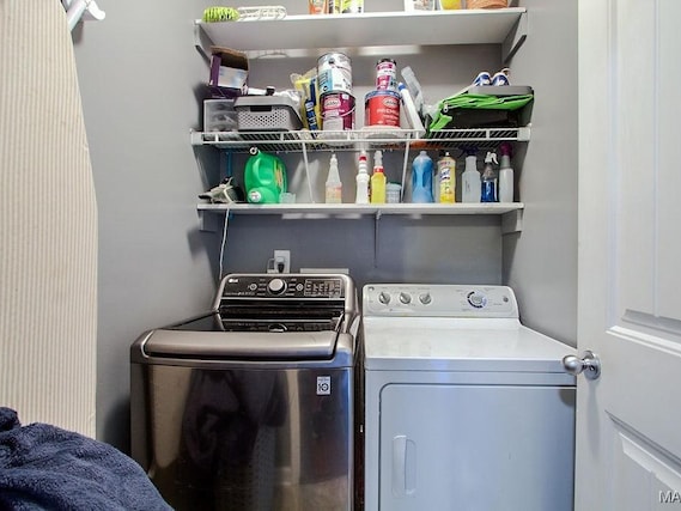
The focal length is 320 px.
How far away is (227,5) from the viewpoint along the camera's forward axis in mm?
1813

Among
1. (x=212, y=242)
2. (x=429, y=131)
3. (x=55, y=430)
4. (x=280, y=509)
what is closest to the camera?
(x=55, y=430)

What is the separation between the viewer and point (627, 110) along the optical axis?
70 centimetres

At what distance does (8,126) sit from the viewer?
651mm

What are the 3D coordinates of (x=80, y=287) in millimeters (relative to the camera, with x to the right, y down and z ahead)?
(-623, 78, 798)

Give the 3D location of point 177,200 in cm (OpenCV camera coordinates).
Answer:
(-71, -24, 143)

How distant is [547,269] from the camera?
1221 millimetres

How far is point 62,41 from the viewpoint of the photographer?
0.78 m

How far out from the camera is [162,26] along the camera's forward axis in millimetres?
1318

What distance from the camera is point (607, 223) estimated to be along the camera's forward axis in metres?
0.75

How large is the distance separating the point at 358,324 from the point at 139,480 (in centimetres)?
88

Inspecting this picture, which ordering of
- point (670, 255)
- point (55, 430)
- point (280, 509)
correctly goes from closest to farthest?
point (55, 430) < point (670, 255) < point (280, 509)

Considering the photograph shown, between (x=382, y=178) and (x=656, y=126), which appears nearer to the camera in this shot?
(x=656, y=126)

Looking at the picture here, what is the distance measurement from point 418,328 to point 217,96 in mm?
1482

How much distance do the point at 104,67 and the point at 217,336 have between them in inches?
36.3

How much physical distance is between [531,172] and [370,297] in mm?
916

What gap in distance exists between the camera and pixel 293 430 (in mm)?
943

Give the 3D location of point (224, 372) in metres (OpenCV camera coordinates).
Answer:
(-0.34, 0.35, 0.96)

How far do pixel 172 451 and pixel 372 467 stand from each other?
60 cm

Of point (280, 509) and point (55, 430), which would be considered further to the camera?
point (280, 509)

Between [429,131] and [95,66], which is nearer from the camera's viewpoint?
[95,66]

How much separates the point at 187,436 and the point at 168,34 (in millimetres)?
1525

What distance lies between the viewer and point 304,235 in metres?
1.82
